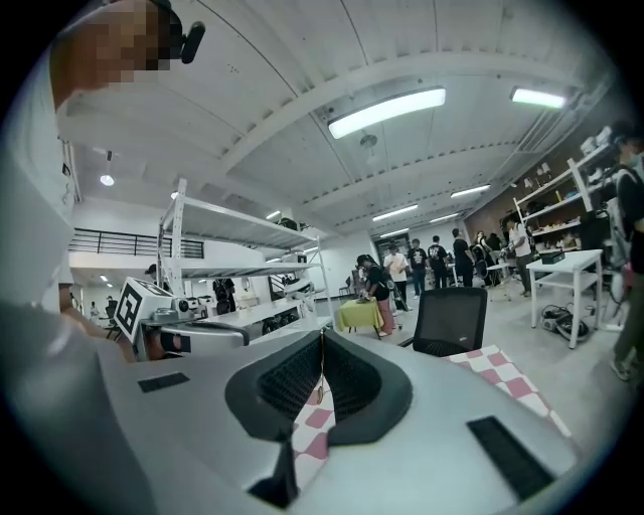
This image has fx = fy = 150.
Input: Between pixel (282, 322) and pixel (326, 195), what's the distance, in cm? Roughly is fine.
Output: 261 centimeters.
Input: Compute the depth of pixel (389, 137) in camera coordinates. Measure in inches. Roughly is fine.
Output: 69 inches.
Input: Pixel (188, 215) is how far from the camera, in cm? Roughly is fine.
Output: 90 centimeters.
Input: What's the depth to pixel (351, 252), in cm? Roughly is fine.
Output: 535 centimeters.
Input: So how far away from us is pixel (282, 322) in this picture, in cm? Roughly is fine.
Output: 237 centimeters.
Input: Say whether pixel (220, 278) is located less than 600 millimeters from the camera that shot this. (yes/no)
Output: No.
